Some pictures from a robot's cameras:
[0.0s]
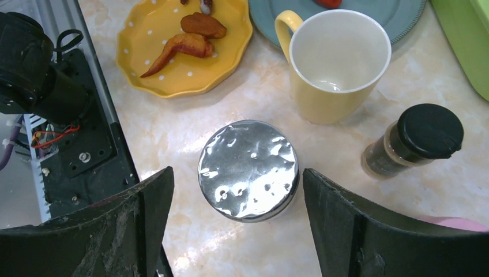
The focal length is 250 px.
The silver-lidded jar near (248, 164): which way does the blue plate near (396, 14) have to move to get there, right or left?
left
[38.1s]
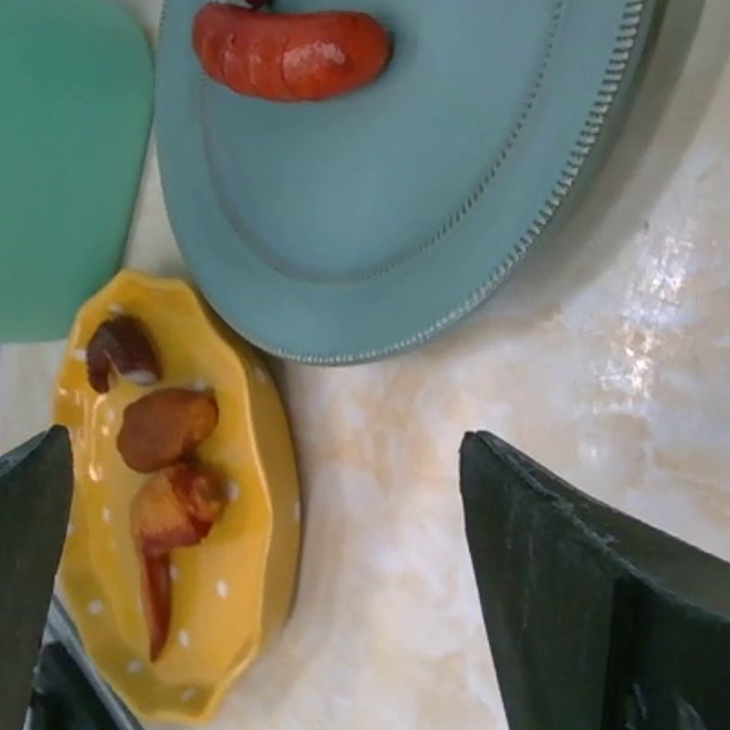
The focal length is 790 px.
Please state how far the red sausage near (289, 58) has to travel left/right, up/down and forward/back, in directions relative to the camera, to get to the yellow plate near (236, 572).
2.1 cm left, then 18.1 cm down, then 6.3 cm forward
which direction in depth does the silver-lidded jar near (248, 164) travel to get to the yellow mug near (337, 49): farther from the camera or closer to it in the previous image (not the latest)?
farther
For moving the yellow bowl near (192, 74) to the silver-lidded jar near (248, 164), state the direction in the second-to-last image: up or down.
down
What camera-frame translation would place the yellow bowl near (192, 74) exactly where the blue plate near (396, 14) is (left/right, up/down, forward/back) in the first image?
25.6 cm right, then 6.8 cm up, then 2.8 cm back
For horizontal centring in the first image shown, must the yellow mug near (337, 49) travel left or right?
left
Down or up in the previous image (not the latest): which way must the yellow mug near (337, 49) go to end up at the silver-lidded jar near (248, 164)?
down
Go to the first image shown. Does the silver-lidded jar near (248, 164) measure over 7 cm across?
nope
